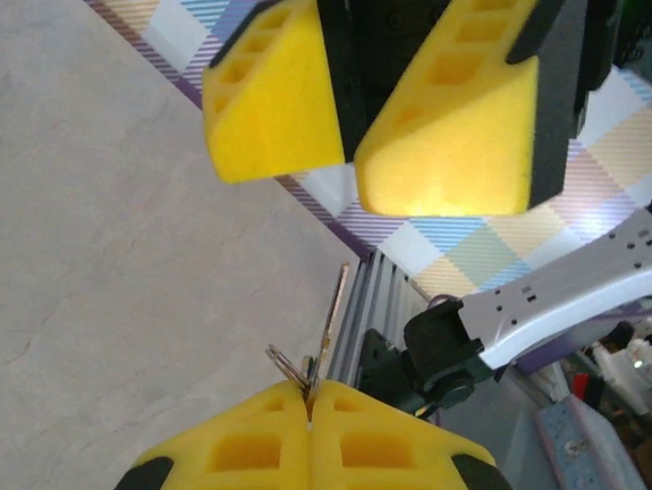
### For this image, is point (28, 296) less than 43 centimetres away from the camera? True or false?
true

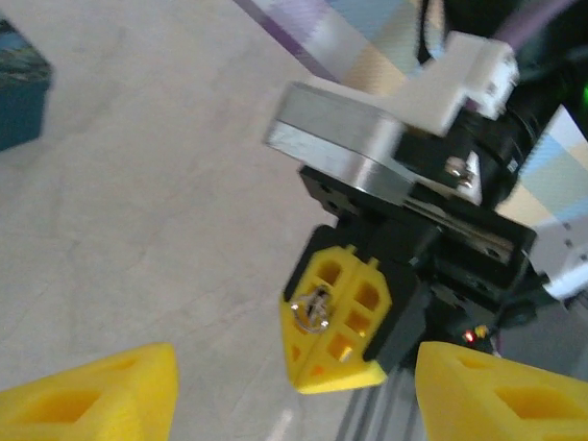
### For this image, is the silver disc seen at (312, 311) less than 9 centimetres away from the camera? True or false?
false

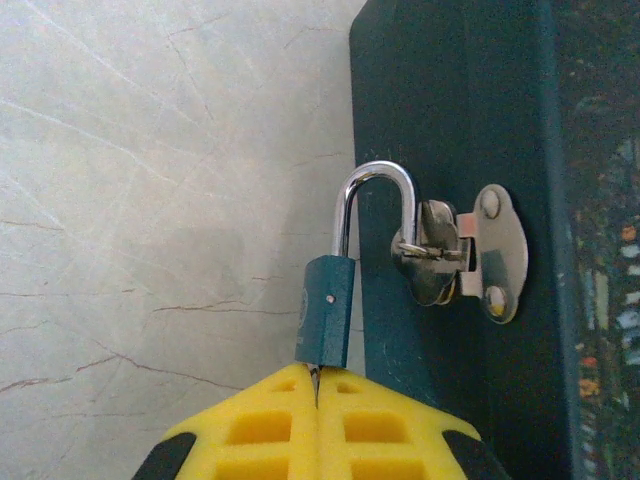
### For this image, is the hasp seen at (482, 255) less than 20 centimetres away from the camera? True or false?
true

